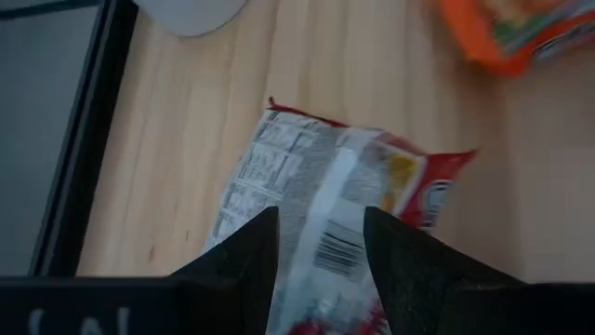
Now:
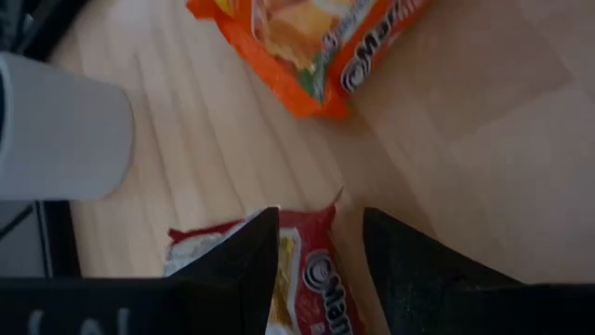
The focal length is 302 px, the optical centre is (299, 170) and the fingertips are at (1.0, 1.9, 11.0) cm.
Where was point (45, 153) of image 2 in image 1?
out of view
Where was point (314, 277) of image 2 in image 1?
[430, 199]
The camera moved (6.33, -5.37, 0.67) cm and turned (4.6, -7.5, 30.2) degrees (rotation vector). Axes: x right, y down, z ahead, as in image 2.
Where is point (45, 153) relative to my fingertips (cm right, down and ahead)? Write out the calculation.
Match in image 1: out of view, so can't triangulate
Depth by eye ≈ 19.2 cm
Right of the camera ≈ -16.4 cm
Down from the camera ≈ -1.1 cm
Offset = (right, down, depth) - fingertips = (-16.4, -1.1, 19.2) - (1.0, 1.9, 11.0) = (-17.4, -3.0, 8.2) cm
Between the fingers? no
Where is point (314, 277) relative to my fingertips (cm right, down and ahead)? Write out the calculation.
Match in image 1: (430, 199)
Lens distortion: small
Corrected for the turn = (430, 199) rotated by (-4.6, 7.5, -30.2) degrees = (482, 140)
Shift in x = 482 - 314 = 168 px
Pixels from centre = 482 - 299 = 183 px
Depth = (focal length * move right - pixels from centre * move ahead) / shift = (302 * 6.33 - 183 * 0.67) / 168 = (1911.66 - 122.61) / 168 = 1789.05 / 168 = 10.6 cm
Right of the camera = (x - centre x) * depth / focal length = (314 - 299) * 10.6 / 302 = 0.5 cm
Down from the camera = (y - centre y) * depth / focal length = (277 - 170) * 10.6 / 302 = 3.8 cm
Offset = (right, down, depth) - fingertips = (0.5, 3.8, 10.6) - (1.0, 1.9, 11.0) = (-0.5, 1.9, -0.4) cm
Between the fingers? maybe
